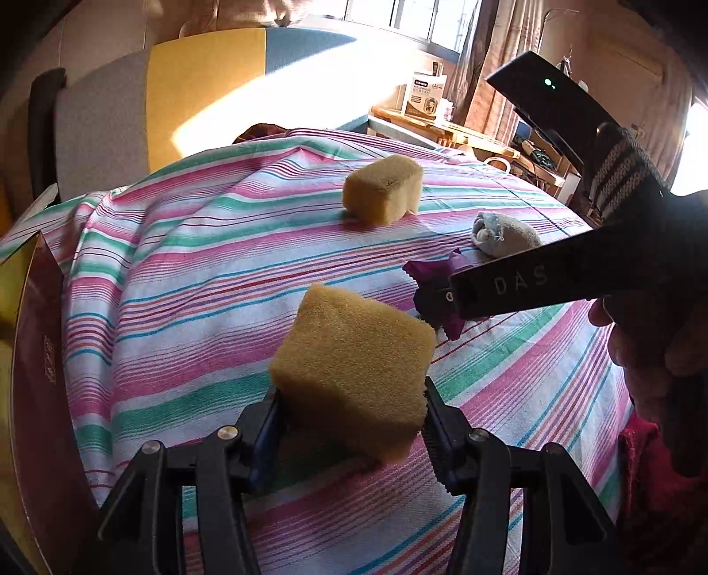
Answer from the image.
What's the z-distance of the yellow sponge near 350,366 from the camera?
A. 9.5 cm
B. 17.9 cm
A.
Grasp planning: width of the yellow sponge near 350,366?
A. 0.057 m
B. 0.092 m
A.
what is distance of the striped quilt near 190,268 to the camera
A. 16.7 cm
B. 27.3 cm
A.
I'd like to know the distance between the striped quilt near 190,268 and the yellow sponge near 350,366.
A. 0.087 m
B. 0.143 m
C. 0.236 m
B.
